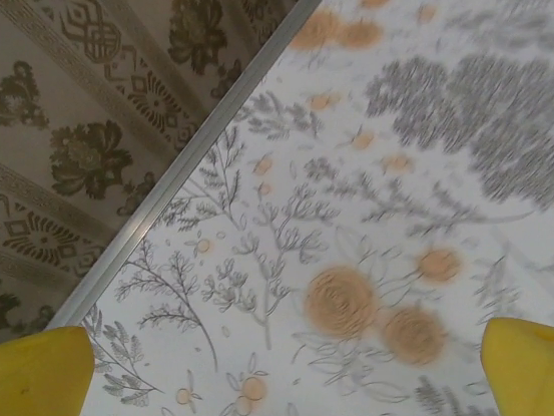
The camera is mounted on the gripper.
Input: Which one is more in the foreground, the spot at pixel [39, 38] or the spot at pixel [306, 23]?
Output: the spot at pixel [39, 38]
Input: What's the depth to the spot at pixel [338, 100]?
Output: 10.8 in
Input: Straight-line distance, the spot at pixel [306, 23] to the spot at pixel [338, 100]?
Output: 3.6 in
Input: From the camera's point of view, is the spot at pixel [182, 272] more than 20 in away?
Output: no
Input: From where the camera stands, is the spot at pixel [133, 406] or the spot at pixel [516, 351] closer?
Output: the spot at pixel [516, 351]
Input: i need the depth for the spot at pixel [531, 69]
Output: 9.4 in
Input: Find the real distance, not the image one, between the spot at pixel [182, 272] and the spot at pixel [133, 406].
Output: 3.2 in
